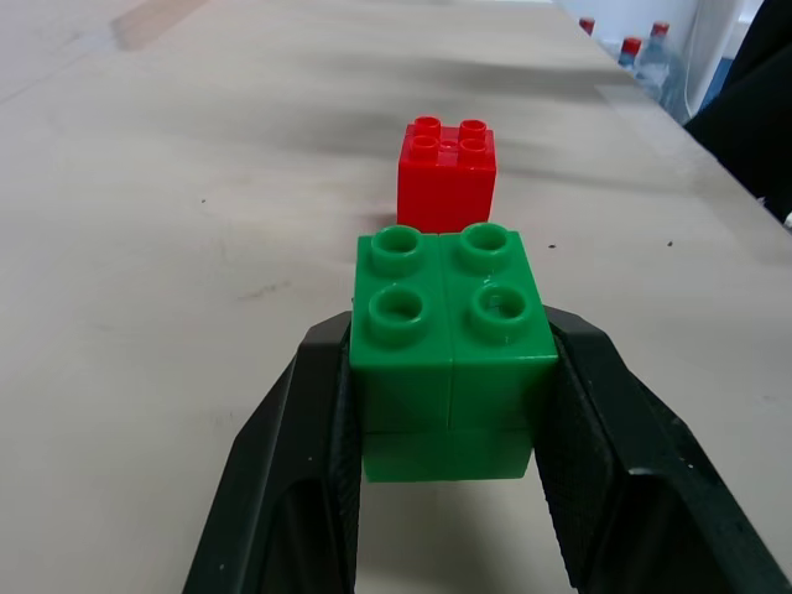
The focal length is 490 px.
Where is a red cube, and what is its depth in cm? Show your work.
Location: (447, 163)
Edges: (398, 172), (494, 178)
Apparent size = √((494 - 398)² + (178 - 172)²) = 96 px
Actual size ≈ 3.1 cm
Depth = focal length · actual size / apparent size = 490 · 3.1 / 96 = 15.8 cm
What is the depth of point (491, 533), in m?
0.092
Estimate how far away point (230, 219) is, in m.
0.186
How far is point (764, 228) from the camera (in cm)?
20.3
